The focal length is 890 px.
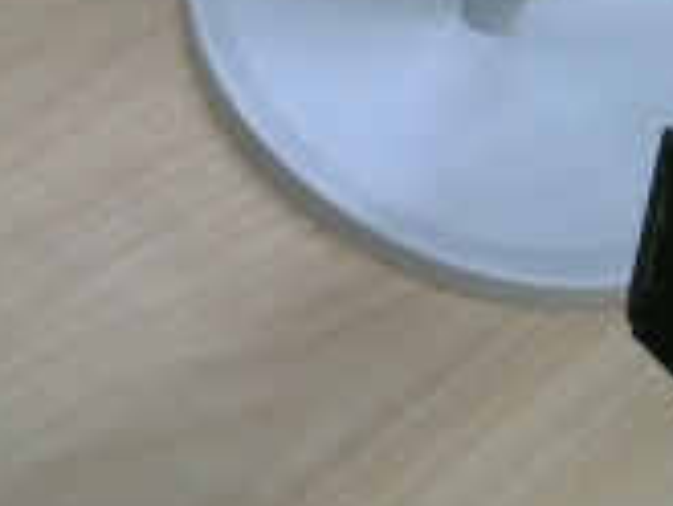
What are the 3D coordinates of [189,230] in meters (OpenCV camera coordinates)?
(-0.042, -0.006, 0.250)

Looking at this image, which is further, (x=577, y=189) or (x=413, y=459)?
(x=577, y=189)

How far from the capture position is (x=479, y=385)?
10.01 inches

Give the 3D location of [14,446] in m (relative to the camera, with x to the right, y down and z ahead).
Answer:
(-0.077, 0.047, 0.208)

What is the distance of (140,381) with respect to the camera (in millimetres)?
225

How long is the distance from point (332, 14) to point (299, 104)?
0.042m

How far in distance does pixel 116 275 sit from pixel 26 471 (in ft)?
0.185

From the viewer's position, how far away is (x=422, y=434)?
0.243m

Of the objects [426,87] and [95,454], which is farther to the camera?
[426,87]

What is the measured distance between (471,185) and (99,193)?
4.36 inches

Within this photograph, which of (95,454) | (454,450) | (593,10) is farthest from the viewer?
(593,10)

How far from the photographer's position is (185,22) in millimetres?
284

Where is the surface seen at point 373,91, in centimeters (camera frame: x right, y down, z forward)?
(1.1, -5.1, 28.1)

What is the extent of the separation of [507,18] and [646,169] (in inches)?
2.59

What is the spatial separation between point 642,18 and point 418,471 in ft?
0.635

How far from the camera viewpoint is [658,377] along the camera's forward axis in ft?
0.897

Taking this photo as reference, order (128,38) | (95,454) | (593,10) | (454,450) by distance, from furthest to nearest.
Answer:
1. (593,10)
2. (128,38)
3. (454,450)
4. (95,454)

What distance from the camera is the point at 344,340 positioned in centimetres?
24.8

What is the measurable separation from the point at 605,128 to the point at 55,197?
17.8 centimetres

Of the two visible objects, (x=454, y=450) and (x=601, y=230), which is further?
(x=601, y=230)

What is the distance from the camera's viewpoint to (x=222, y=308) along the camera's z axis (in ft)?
0.794

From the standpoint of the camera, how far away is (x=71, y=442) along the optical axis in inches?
8.37

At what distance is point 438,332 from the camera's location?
0.849 feet
